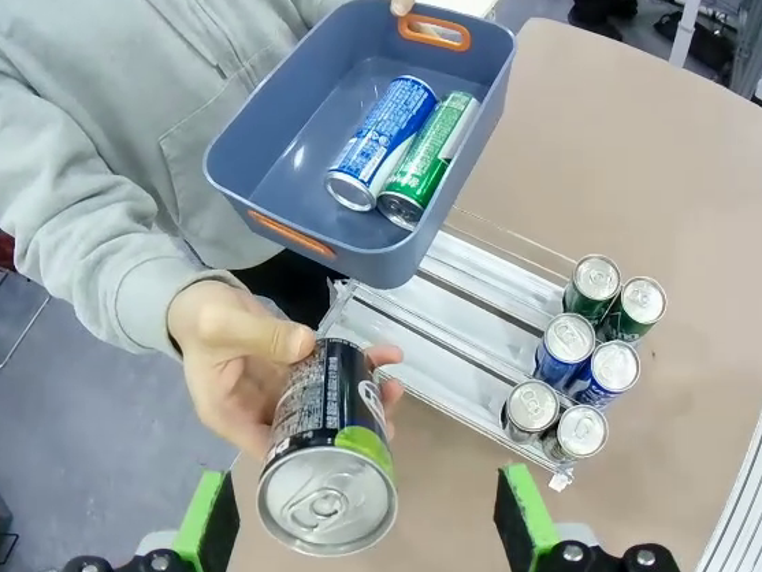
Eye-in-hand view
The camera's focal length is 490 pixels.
teleop here, will the black Pepsi can seen at <327, 457> fit between the pads at 0.086 m open? Yes
If I'm looking through this camera, how far away is the black Pepsi can seen at <327, 457> (metres)? No need to be exact. Just the number. 0.18
